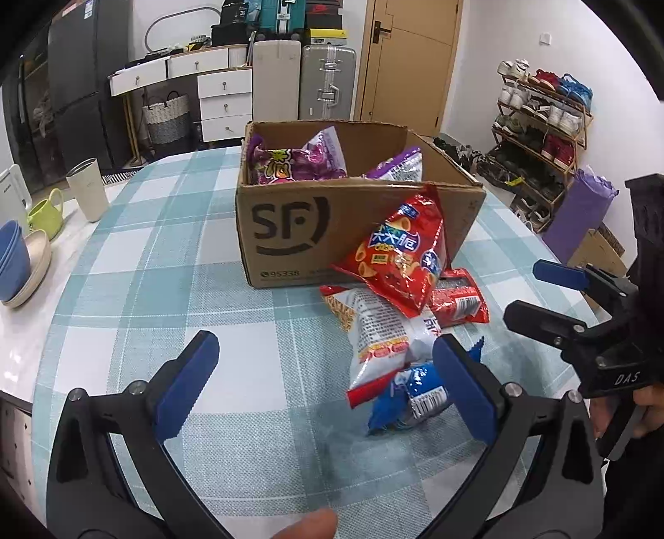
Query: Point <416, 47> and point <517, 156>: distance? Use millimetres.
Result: ~1925 mm.
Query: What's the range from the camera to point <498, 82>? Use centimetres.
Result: ~186.4 cm.
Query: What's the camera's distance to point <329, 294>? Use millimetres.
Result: ~243 mm.
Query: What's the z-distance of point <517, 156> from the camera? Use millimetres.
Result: ~1737 mm.
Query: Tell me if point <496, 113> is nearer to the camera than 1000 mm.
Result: No.
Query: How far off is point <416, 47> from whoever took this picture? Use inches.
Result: ~86.2 in.
